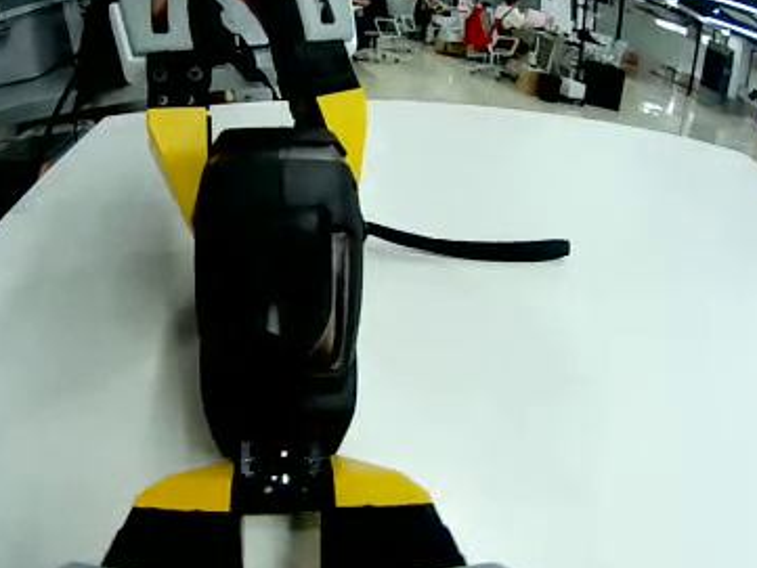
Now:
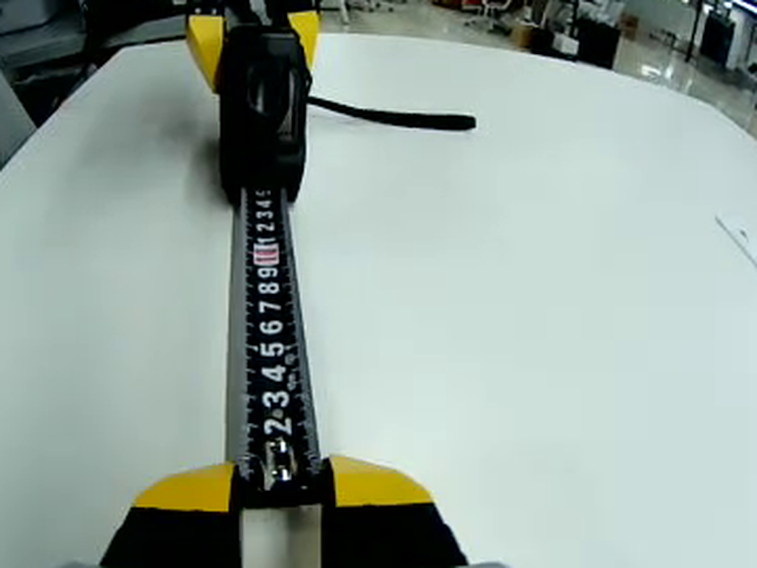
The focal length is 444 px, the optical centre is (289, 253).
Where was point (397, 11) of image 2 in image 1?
[403, 62]
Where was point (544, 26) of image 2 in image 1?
[550, 71]
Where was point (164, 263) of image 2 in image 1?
out of view
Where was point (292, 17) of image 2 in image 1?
[324, 103]
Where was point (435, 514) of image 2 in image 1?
on the gripper
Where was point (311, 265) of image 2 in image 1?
out of view
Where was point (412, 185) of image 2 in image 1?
[510, 378]
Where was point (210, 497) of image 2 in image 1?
on the gripper
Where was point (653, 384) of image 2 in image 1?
out of view
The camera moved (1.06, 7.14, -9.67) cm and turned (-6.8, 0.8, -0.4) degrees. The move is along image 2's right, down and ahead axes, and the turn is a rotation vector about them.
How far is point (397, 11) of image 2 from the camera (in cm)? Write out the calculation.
In image 1: (403, 62)
Lens distortion: too large to triangulate
Depth by eye ≈ 428.6 cm
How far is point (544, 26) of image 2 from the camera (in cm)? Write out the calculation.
In image 1: (550, 71)
Lens distortion: too large to triangulate
Depth by eye ≈ 360.2 cm
